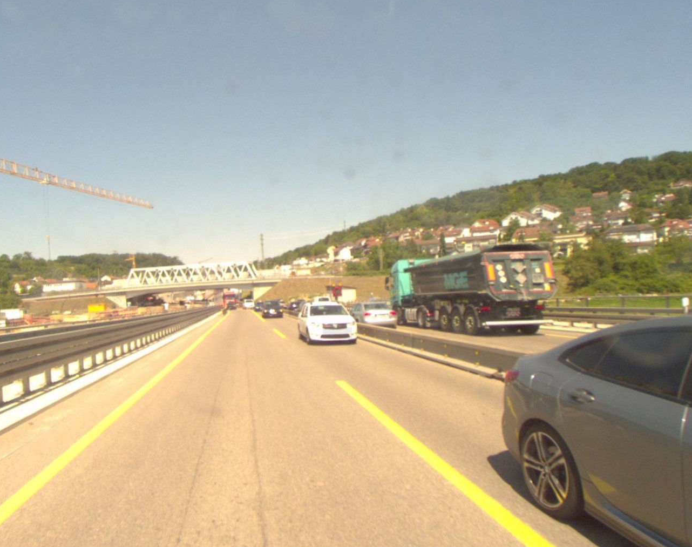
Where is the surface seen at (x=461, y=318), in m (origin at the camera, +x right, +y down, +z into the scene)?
(4.36, 1.86, 21.07)

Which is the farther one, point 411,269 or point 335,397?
point 411,269

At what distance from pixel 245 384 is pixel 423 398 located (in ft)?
11.6

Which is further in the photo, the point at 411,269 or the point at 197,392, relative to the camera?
the point at 411,269

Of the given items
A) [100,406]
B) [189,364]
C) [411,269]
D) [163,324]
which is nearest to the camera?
[100,406]

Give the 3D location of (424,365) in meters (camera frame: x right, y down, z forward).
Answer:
(1.79, 2.28, 12.58)

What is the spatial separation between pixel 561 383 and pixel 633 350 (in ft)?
2.13

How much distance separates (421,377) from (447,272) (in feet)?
39.3

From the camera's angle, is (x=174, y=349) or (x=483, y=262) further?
(x=483, y=262)

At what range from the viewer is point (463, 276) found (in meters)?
20.8

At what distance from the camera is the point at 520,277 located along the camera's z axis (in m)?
18.7

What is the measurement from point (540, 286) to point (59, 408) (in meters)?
16.1

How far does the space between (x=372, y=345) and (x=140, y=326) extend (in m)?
8.14

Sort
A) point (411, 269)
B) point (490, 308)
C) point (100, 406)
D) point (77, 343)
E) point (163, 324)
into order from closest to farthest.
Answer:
point (100, 406) → point (77, 343) → point (490, 308) → point (163, 324) → point (411, 269)

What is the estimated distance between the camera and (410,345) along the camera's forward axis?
13989 millimetres

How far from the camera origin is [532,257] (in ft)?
62.1

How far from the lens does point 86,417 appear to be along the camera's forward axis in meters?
6.76

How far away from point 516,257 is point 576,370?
50.7ft

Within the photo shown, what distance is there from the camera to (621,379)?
330 centimetres

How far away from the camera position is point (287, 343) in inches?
749

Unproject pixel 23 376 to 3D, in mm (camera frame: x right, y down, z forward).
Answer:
(-5293, 1678, 7088)

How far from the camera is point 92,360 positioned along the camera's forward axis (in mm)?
11344

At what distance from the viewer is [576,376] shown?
4014 millimetres
